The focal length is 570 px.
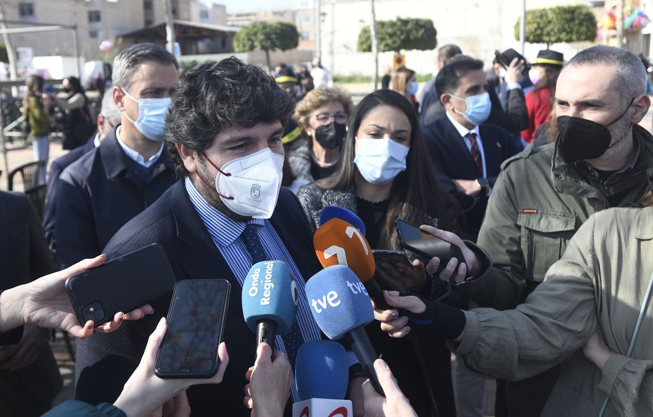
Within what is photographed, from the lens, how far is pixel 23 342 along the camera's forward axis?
7.51 ft

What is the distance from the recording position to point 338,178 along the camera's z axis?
311 centimetres

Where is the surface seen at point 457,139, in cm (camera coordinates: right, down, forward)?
(92, -49, 401)

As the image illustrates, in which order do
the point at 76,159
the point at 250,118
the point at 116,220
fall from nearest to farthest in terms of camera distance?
the point at 250,118, the point at 116,220, the point at 76,159

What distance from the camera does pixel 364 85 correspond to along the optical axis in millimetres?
38125

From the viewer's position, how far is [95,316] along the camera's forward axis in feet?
4.68

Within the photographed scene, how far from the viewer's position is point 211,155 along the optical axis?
1.93 metres

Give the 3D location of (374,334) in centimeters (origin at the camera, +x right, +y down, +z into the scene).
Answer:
(20, 54, 242)

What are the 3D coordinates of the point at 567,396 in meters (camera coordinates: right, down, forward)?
(0.81, 0.63, 1.91)

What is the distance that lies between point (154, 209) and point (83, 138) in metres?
6.39

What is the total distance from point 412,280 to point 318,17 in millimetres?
32714

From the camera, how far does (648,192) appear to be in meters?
2.21

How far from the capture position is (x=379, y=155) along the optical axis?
2.96 meters

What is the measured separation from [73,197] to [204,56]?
4548 cm

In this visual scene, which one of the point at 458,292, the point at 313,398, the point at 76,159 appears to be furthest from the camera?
the point at 76,159

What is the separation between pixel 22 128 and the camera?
15.7 m

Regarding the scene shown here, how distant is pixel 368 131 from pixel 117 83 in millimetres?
1538

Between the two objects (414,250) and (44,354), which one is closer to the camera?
(414,250)

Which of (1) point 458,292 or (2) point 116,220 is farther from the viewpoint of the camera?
(2) point 116,220

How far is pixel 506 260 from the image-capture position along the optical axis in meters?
2.43

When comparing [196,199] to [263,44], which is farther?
[263,44]

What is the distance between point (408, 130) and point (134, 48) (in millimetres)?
1691

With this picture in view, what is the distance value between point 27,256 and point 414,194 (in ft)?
5.98
